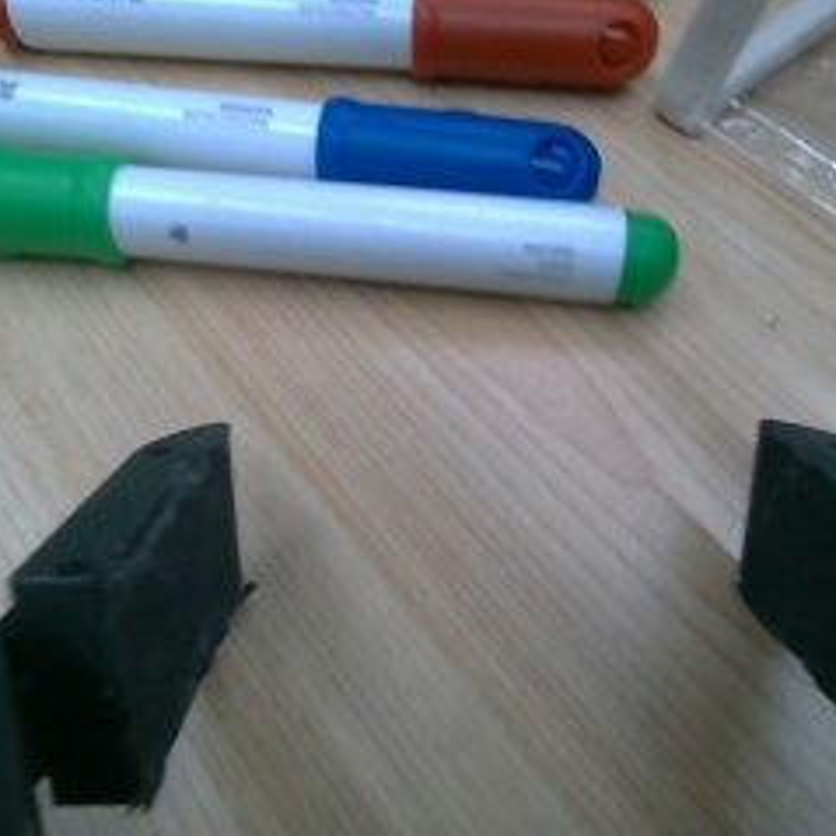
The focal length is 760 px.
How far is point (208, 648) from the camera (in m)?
0.09
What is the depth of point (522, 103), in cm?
15.3
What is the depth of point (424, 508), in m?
0.11
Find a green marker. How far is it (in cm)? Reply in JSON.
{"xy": [1, 201], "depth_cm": 12.2}
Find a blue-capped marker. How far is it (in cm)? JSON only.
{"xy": [344, 141], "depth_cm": 12.8}
